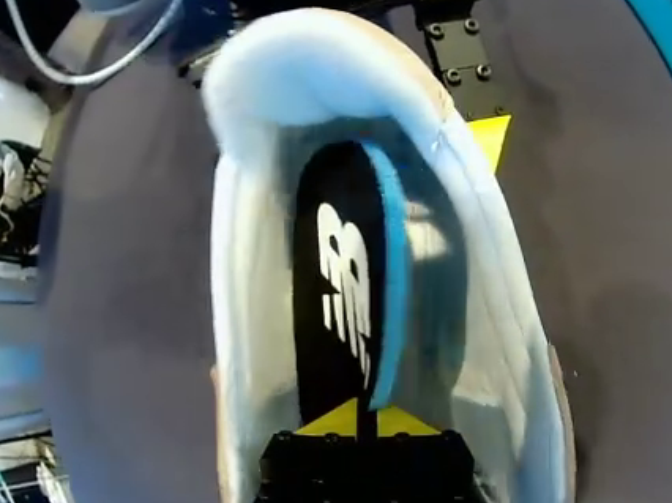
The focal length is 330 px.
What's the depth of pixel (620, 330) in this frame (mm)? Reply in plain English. It's about 122 millimeters away.
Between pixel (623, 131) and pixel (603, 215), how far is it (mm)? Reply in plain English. Somewhere around 62 millimeters.
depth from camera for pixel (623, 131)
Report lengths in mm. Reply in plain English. Looks like 133 millimeters.
